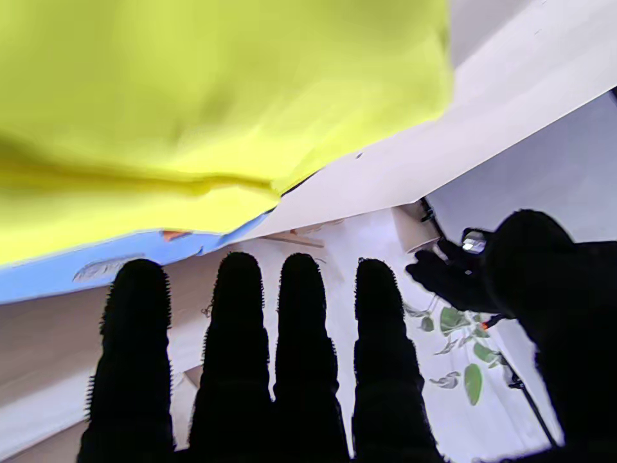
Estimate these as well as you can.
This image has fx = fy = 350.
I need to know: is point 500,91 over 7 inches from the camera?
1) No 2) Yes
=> 2
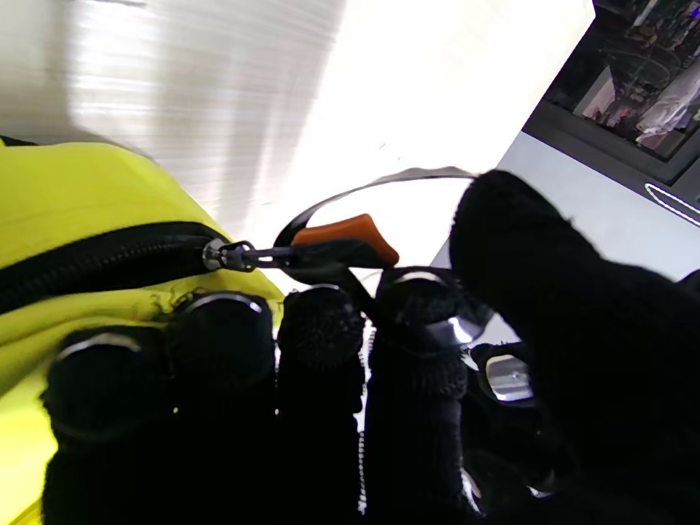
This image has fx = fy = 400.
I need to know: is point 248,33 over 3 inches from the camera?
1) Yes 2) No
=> 1
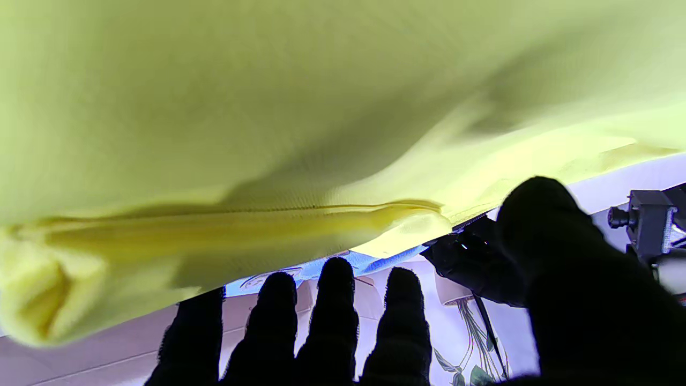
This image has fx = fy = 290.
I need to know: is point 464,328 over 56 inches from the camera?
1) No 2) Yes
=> 1
